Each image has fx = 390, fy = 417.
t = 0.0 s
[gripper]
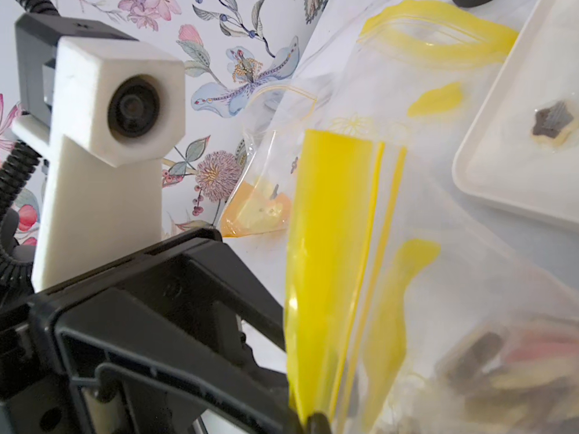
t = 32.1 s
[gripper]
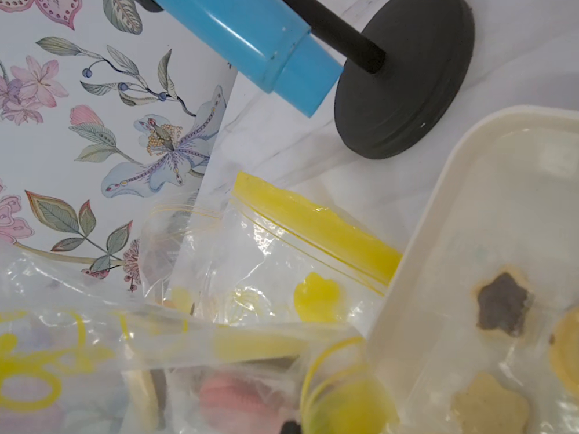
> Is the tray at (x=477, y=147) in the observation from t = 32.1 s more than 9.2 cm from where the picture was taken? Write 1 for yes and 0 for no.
1
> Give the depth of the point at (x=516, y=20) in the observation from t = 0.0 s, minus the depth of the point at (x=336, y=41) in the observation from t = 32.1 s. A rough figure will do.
9 cm
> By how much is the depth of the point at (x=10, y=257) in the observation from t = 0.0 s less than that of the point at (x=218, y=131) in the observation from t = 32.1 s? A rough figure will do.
50 cm
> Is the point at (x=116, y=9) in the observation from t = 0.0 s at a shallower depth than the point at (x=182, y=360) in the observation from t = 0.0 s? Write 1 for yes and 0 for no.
0
